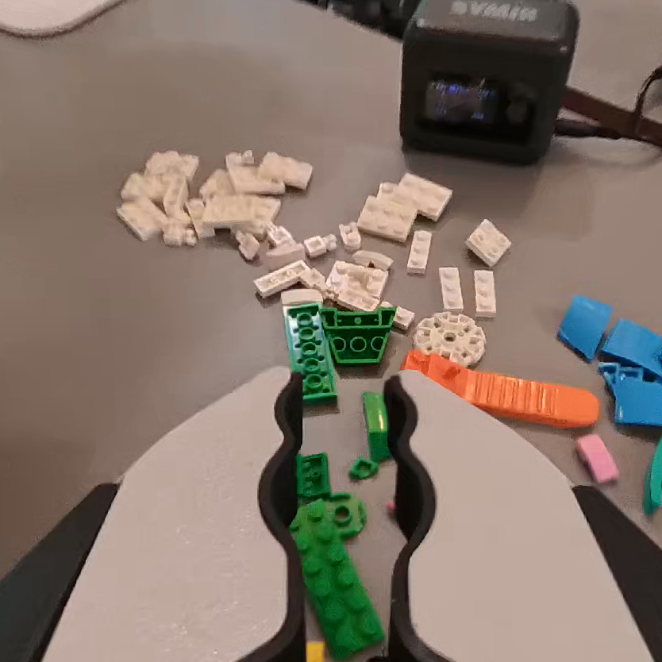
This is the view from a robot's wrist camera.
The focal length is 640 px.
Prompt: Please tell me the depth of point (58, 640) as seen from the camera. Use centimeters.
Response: 6.8

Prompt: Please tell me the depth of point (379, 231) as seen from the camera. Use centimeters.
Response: 30.0

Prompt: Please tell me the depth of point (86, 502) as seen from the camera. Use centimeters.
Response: 9.1

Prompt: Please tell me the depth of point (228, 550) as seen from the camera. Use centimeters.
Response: 8.1

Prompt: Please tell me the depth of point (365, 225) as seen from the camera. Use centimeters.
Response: 30.2

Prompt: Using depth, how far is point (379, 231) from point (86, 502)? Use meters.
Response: 0.227

